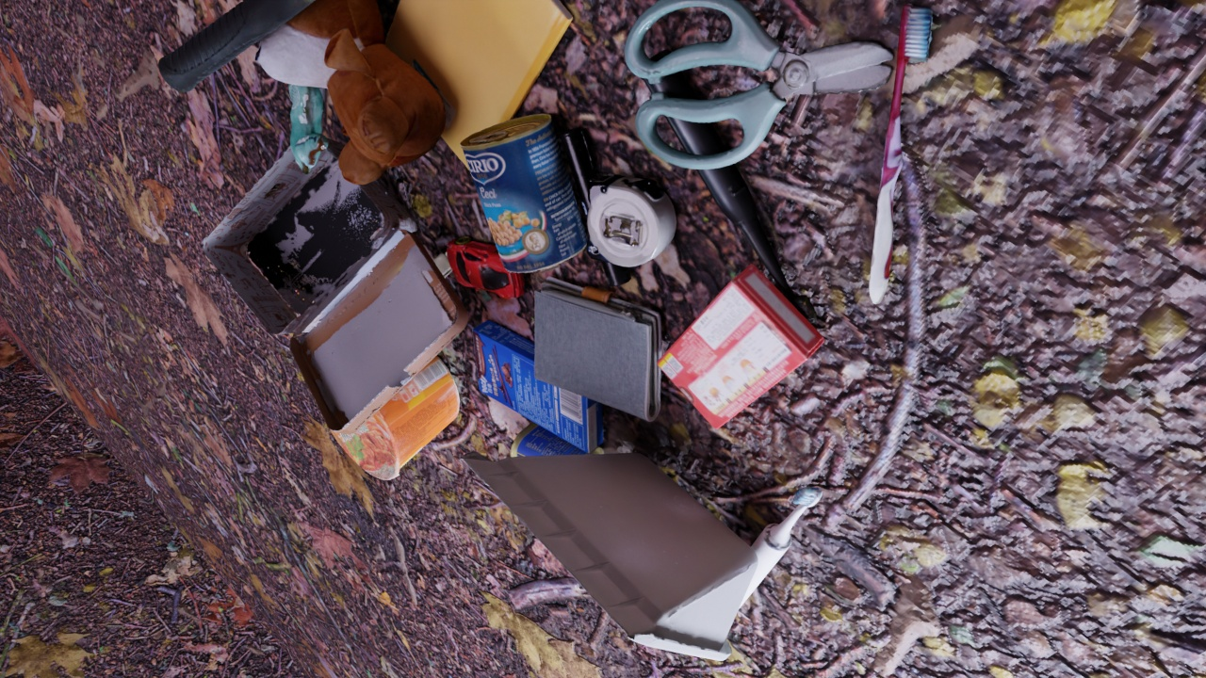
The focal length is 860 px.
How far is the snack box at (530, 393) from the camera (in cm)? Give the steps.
Opposite edges: (476, 349), (602, 420)
Physical size ~ 14.6 cm
Size in pixels = sqrt((602 - 476)**2 + (420 - 349)**2) = 145 px
Depth = focal length * physical size / size in pixels = 860 * 14.6 / 145 = 86.6 cm
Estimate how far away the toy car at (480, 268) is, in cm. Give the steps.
Opposite edges: (446, 255), (524, 280)
Physical size ~ 8.0 cm
Size in pixels = sqrt((524 - 446)**2 + (280 - 255)**2) = 82 px
Depth = focal length * physical size / size in pixels = 860 * 8.0 / 82 = 83.9 cm
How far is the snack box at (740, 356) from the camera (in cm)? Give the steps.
Opposite edges: (688, 397), (791, 302)
Physical size ~ 10.7 cm
Size in pixels = sqrt((791 - 688)**2 + (397 - 302)**2) = 140 px
Depth = focal length * physical size / size in pixels = 860 * 10.7 / 140 = 65.7 cm
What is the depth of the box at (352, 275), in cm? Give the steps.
Opposite edges: (275, 161), (423, 370)
Physical size ~ 25.6 cm
Size in pixels = sqrt((423 - 275)**2 + (370 - 161)**2) = 256 px
Depth = focal length * physical size / size in pixels = 860 * 25.6 / 256 = 86.0 cm
